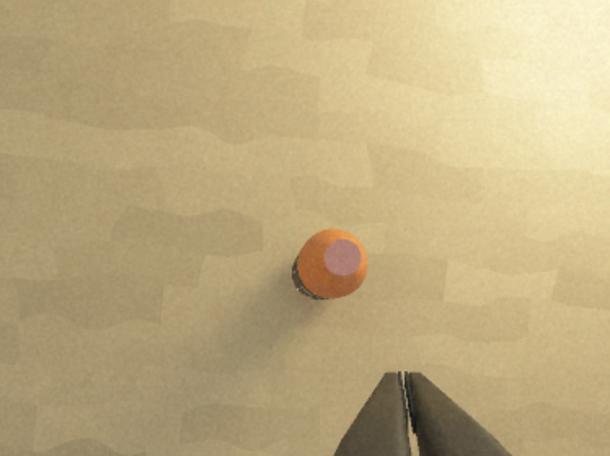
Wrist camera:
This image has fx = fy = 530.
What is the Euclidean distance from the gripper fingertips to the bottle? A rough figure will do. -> Around 28 cm.
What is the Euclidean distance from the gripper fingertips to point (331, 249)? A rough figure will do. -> Around 28 cm.
